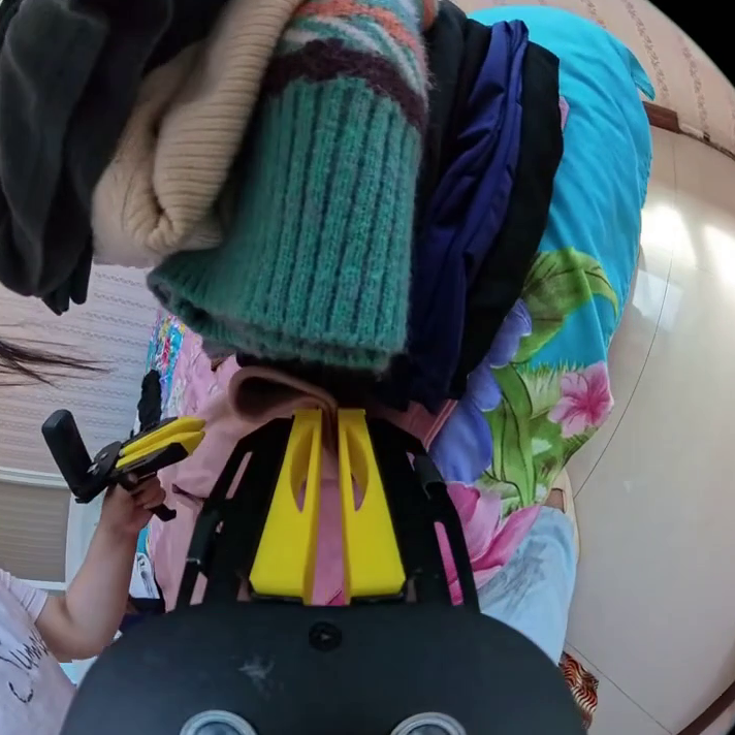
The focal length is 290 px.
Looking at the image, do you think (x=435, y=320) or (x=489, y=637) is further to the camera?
(x=435, y=320)

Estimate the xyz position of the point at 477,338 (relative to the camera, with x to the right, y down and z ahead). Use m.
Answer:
(0.055, -0.015, 0.142)

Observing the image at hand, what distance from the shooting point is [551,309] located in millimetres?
160

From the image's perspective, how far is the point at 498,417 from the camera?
0.17 metres

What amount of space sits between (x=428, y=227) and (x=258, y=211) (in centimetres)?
8.3

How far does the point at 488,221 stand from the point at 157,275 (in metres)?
0.17

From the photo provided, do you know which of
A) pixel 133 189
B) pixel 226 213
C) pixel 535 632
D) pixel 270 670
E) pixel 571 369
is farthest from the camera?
pixel 535 632

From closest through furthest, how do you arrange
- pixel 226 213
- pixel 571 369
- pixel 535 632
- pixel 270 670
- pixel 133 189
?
pixel 270 670
pixel 133 189
pixel 226 213
pixel 571 369
pixel 535 632

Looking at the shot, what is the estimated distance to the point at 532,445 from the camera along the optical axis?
0.614 ft

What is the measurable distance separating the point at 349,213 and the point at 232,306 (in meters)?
0.06

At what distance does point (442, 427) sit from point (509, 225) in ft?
0.40

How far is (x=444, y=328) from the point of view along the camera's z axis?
0.437 feet

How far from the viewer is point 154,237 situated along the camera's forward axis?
0.08 meters

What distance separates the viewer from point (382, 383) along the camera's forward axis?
0.15 m

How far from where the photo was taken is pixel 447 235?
0.457ft

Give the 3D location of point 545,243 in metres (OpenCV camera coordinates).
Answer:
(0.112, -0.079, 0.159)

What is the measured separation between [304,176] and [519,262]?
0.356 feet

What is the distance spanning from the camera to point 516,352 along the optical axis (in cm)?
16.5

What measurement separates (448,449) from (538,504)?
95 millimetres

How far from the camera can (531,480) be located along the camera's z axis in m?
0.19

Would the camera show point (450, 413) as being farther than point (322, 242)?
Yes

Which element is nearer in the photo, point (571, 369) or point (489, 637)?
point (489, 637)

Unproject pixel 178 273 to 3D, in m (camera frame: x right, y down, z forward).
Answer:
(-0.096, -0.053, 0.128)
